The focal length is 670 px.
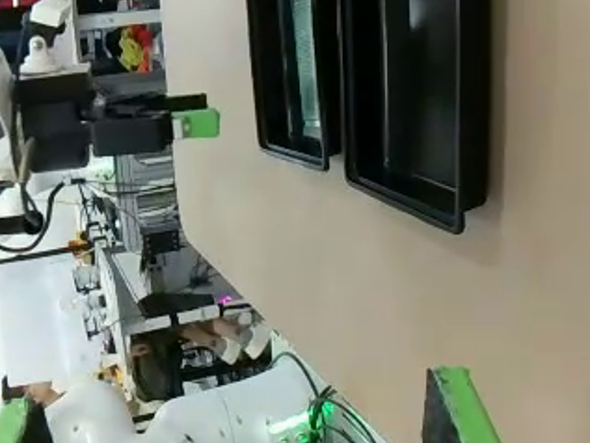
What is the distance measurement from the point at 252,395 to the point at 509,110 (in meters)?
0.775

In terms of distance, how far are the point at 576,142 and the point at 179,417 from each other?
79.9 cm

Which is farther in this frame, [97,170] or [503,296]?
[97,170]

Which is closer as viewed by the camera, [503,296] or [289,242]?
[503,296]

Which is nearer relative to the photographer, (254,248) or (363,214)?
(363,214)

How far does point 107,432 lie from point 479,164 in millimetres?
723

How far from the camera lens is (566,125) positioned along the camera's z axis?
0.324m

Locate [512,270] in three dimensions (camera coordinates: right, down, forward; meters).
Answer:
(0.128, 0.029, 0.382)

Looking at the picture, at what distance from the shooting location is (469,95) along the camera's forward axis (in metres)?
0.360

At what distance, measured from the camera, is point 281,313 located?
744 mm

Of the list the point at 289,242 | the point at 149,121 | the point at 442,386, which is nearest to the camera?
the point at 442,386

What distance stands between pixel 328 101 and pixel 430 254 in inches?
5.73

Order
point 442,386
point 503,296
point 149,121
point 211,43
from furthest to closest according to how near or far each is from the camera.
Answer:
point 211,43
point 149,121
point 503,296
point 442,386

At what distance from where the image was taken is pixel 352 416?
95.1cm

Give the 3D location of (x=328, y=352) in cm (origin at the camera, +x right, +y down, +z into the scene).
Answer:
(3.3, 12.7, 64.3)

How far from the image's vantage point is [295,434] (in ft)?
3.315

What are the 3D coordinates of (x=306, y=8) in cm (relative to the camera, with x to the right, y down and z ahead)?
(1.1, -18.5, 56.5)

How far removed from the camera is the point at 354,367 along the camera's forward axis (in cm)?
59.8

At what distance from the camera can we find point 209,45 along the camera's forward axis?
0.824m

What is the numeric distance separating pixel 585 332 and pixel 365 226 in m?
0.233

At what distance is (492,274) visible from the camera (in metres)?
0.400

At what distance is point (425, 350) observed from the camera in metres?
0.484

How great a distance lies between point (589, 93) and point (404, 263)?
0.715 feet
